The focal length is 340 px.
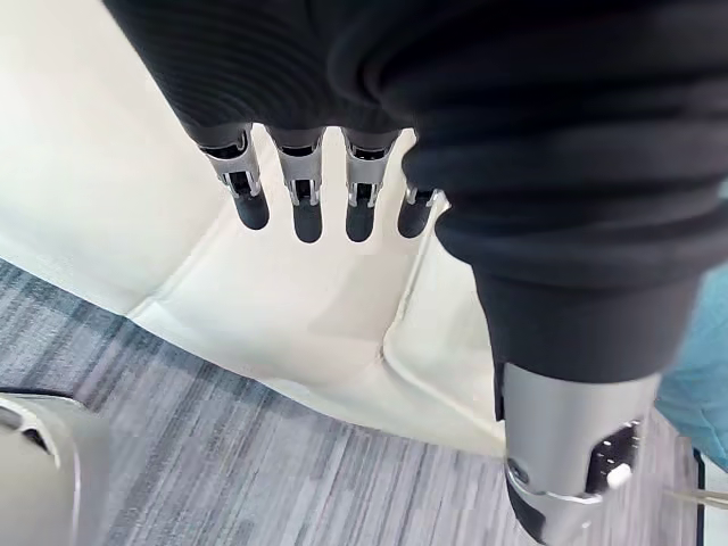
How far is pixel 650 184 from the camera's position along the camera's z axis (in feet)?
0.140

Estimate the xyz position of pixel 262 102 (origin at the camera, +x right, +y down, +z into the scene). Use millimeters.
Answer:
(-24, -40, 76)

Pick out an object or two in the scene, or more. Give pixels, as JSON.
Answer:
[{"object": "blue cushion", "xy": [700, 393]}]

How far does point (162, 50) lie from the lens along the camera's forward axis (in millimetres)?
60

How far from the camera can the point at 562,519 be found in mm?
74

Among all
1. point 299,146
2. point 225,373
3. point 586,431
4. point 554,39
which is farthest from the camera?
point 225,373

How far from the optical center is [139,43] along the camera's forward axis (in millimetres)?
61

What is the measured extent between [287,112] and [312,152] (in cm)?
5.4

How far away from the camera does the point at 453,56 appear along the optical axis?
46 mm

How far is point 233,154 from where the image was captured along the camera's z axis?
0.384ft

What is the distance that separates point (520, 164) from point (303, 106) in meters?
0.050

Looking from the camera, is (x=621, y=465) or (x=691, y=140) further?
(x=621, y=465)

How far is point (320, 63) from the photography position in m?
0.060

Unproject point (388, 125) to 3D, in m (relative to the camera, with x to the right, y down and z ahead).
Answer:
(0.004, -0.040, 0.086)

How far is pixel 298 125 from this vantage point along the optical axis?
3.26 inches

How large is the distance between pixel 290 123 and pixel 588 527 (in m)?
1.434

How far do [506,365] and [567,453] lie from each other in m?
0.019

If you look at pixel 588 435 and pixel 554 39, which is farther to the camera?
pixel 588 435
